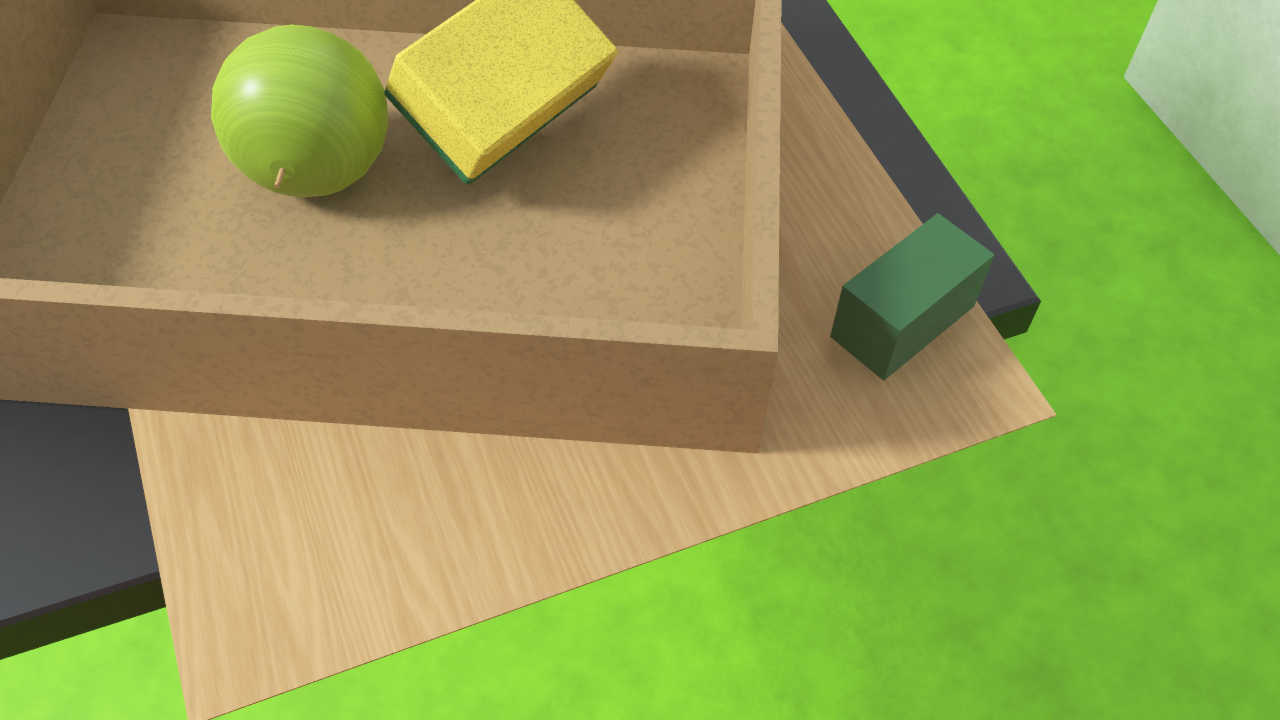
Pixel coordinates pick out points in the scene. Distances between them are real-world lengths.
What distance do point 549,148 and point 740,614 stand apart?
3.187ft

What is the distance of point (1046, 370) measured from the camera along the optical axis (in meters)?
1.699

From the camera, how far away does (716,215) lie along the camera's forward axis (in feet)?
1.959

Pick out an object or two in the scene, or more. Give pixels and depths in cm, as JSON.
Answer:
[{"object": "sponge", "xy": [497, 77], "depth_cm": 56.0}]

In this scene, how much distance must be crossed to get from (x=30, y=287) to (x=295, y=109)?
0.441ft

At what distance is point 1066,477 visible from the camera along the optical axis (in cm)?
160.1

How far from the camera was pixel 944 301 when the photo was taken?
0.533 m

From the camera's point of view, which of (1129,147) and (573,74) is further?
(1129,147)

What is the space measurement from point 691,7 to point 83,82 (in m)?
0.322

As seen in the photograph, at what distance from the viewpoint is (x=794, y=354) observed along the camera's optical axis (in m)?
0.554

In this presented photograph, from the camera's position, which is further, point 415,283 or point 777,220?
point 415,283

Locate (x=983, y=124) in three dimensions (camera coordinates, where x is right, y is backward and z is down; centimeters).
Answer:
(55.6, -197.6, -38.1)

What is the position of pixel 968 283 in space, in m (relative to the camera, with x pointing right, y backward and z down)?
(0.145, -0.541, -0.034)

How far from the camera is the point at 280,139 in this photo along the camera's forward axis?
54.3cm

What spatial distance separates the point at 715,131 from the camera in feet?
2.068

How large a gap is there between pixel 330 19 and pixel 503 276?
0.203 metres

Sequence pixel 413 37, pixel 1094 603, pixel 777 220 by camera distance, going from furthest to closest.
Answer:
pixel 1094 603 → pixel 413 37 → pixel 777 220

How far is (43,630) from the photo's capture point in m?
0.488
